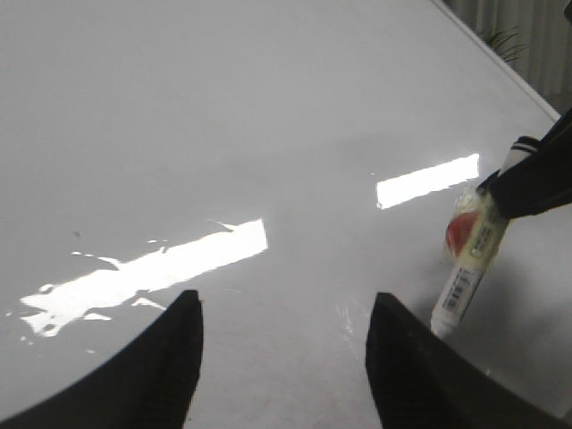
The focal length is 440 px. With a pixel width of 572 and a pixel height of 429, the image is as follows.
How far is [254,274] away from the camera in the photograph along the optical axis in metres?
0.271

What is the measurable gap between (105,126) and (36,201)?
0.234 ft

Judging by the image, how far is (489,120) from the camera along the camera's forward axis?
19.24 inches

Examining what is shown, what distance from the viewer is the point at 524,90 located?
1.845ft

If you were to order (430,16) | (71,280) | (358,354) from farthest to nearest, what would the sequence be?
1. (430,16)
2. (358,354)
3. (71,280)

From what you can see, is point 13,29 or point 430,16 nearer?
point 13,29

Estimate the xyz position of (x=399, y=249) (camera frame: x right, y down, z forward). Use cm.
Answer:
(8.4, 3.9, 32.7)

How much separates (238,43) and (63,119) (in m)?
0.178

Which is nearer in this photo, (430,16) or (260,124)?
(260,124)

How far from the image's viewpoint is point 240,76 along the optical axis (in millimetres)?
380

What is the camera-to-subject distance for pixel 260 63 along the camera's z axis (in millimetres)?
401

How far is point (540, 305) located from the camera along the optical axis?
34.7 cm

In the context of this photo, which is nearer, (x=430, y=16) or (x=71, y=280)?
(x=71, y=280)

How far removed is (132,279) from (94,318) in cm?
2.8

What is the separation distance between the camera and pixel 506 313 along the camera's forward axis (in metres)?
0.329

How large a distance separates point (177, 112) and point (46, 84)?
8.7 centimetres

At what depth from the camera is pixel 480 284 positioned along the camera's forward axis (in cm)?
33.8

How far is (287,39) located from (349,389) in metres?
0.326

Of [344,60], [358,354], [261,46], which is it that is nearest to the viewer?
[358,354]

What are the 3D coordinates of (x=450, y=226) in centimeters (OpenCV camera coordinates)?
(9.9, 1.8, 26.5)

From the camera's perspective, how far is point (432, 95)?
47.7 cm

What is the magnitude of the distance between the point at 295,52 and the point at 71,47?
7.84 inches

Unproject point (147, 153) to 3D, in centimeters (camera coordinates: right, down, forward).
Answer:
(-9.4, -2.9, 29.7)
